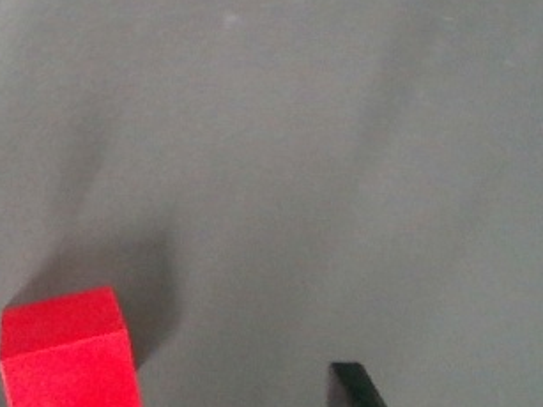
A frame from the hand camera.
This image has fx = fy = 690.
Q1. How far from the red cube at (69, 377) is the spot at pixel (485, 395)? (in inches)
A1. 6.6 in

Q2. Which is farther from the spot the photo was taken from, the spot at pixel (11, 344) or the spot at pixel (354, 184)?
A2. The spot at pixel (354, 184)

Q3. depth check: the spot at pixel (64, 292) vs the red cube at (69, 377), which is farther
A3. The spot at pixel (64, 292)

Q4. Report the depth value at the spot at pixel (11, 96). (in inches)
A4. 7.4 in

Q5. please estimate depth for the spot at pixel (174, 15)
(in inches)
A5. 7.9 in

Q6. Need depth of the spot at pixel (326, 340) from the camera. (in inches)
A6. 9.7 in

